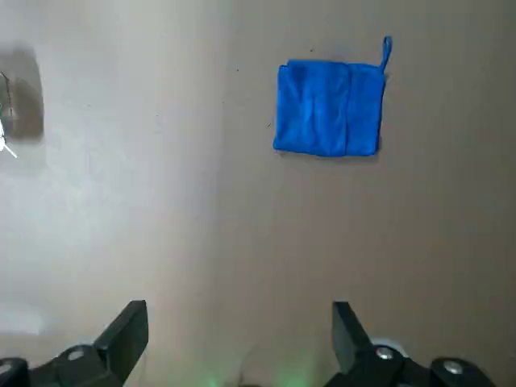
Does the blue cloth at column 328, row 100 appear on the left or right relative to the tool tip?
Right

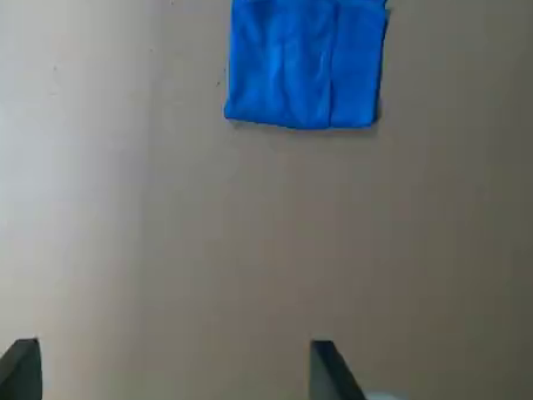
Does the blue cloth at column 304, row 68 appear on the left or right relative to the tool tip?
Right

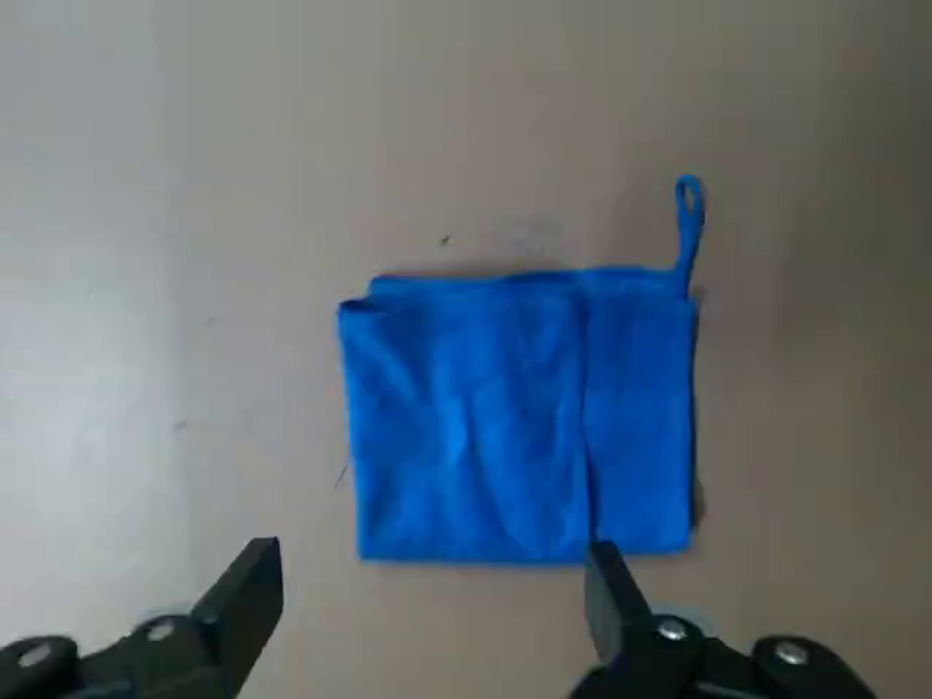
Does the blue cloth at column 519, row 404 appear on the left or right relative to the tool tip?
Right

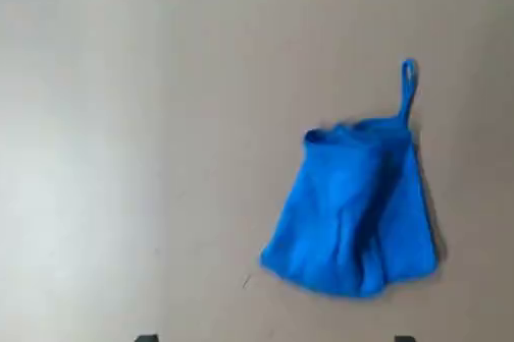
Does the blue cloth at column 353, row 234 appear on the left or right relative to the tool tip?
Right

